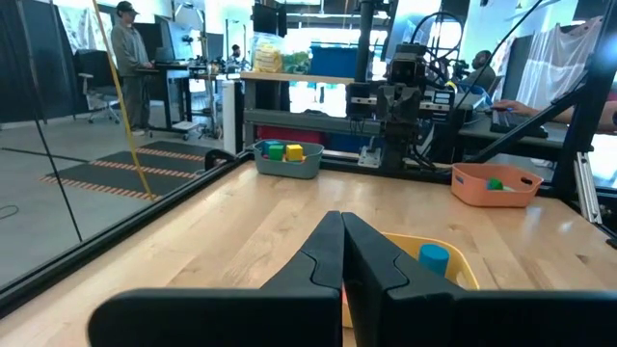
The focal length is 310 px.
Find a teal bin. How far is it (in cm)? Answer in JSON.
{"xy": [303, 170], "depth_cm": 67.9}
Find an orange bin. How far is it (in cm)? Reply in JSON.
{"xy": [502, 173], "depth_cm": 68.8}
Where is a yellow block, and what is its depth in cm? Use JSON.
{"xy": [294, 153], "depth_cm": 70.5}
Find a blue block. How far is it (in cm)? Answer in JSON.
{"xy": [434, 258], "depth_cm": 31.8}
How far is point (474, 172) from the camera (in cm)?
69.1
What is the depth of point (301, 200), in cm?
57.6
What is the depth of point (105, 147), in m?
3.507
